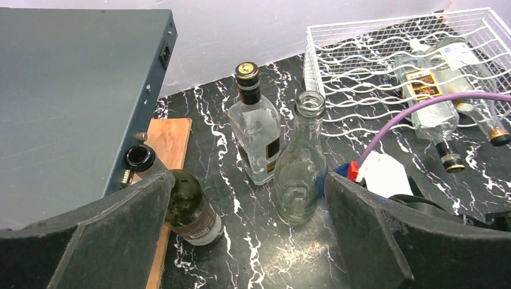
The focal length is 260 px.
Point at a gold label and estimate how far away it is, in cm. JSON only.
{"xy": [419, 75], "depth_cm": 54.2}
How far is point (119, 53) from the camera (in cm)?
31.7
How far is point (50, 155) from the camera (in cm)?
24.4
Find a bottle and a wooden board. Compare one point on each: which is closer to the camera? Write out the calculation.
Bottle: pixel (254, 117), depth ≈ 37.5 cm
Wooden board: pixel (169, 130), depth ≈ 62.0 cm
Compare the depths: 37.5 < 62.0
Answer: bottle
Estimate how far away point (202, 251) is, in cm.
47.9
